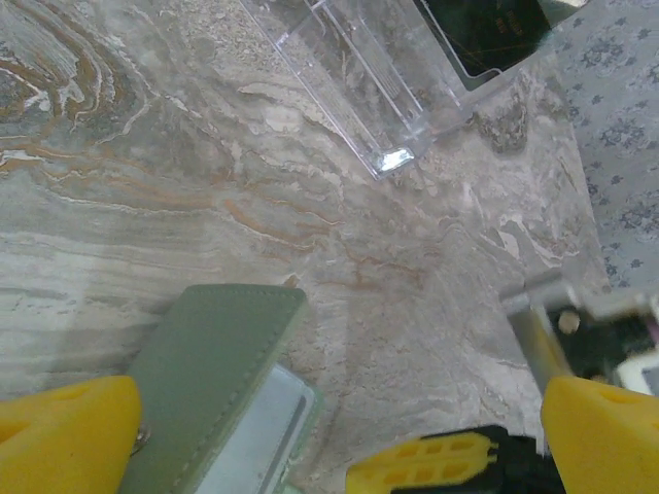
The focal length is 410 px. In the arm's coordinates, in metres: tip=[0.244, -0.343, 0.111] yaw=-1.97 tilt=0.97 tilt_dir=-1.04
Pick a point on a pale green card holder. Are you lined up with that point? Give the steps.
Pale green card holder: at (202, 365)
Going straight down, the gripper lands at: (187, 382)
Gap right in the image: about -0.014 m, after correcting for the viewing angle (in raw pixels, the point is right of the landing spot)
Gap up in the image: about 0.007 m
Image right, in the arm's axes = (cos(yaw), sin(yaw)) = (cos(-1.97), sin(-1.97)) = (-0.389, -0.921)
Image up, in the arm's axes = (-sin(yaw), cos(yaw)) = (0.921, -0.389)
Move = gap right * image right + gap up * image up = -0.014 * (-0.389, -0.921) + 0.007 * (0.921, -0.389) = (0.012, 0.010) m
Target = tip + move = (0.244, -0.343) + (0.012, 0.010) = (0.256, -0.333) m
Length of the move = sqrt(0.012^2 + 0.010^2) = 0.016 m
Lined up (within 0.02 m)? 0.016 < 0.02, so yes
